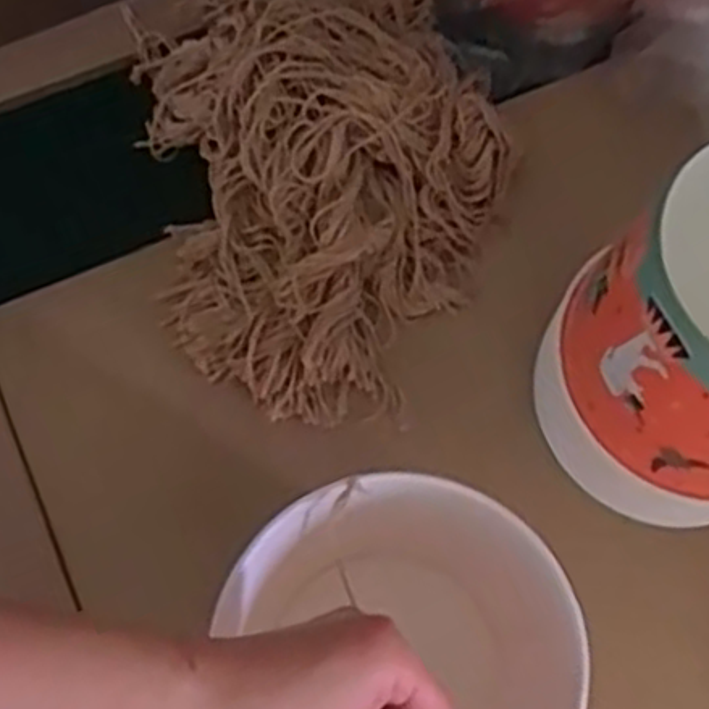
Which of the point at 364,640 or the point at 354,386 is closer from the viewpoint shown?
the point at 364,640

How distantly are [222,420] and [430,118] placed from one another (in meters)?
0.22

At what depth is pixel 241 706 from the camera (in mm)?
375

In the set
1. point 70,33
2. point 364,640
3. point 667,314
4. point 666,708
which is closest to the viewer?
point 364,640

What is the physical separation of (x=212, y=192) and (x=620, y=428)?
0.941 ft

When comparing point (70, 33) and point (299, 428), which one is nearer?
point (299, 428)

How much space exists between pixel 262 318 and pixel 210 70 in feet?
0.52

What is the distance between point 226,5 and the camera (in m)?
0.68

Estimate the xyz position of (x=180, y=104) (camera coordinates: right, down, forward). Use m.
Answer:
(-0.109, -0.157, 0.651)

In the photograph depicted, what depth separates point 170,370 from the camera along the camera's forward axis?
63.6 cm

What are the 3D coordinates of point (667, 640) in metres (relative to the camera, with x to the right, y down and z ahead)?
(0.181, 0.165, 0.605)

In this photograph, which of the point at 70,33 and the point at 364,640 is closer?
the point at 364,640

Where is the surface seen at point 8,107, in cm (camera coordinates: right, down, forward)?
(-23.2, -16.6, 69.8)

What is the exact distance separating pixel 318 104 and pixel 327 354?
0.478 feet

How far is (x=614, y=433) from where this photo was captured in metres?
0.54

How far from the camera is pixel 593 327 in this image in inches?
20.76

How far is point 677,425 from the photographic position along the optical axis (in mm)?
497

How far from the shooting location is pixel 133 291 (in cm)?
64.9

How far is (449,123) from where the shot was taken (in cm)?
61.5

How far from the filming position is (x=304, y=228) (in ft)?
2.00

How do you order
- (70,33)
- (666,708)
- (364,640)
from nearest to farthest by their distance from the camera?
1. (364,640)
2. (666,708)
3. (70,33)

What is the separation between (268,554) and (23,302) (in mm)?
275
